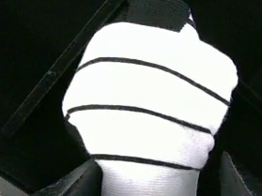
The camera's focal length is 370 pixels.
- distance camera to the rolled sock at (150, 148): 11.2cm.
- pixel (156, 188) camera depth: 11.5cm.
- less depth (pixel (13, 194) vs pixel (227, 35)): Pixel (13, 194).
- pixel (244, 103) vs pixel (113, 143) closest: Pixel (113, 143).
